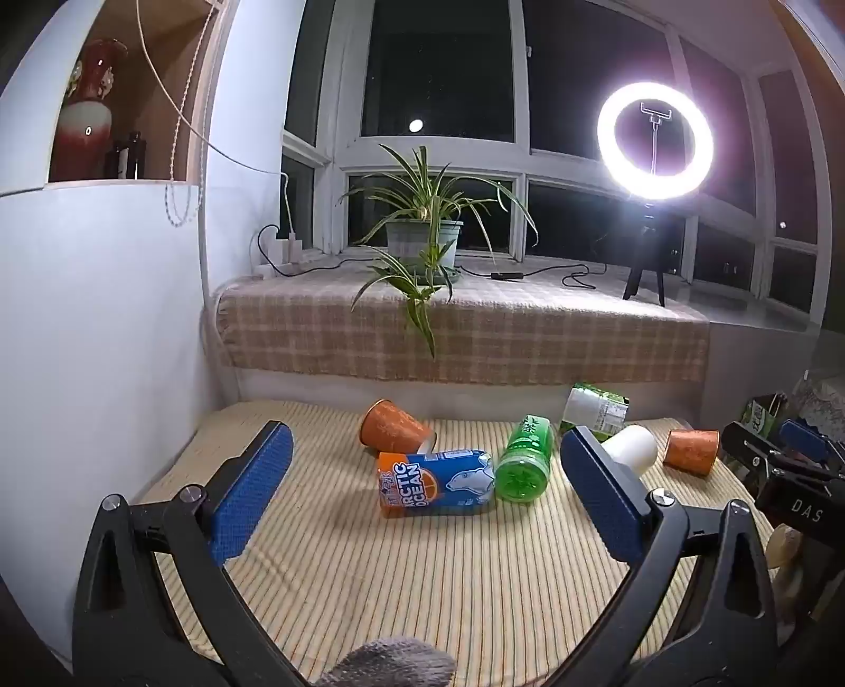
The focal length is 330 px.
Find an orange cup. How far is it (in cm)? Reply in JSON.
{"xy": [388, 430], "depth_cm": 39.3}
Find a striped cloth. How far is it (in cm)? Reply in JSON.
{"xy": [506, 587], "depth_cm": 22.7}
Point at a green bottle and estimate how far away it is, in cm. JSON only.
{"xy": [523, 468], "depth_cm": 32.3}
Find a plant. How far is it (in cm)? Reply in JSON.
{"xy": [421, 196], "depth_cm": 55.2}
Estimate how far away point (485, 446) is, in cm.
44.2
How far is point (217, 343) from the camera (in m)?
0.49
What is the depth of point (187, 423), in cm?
42.5
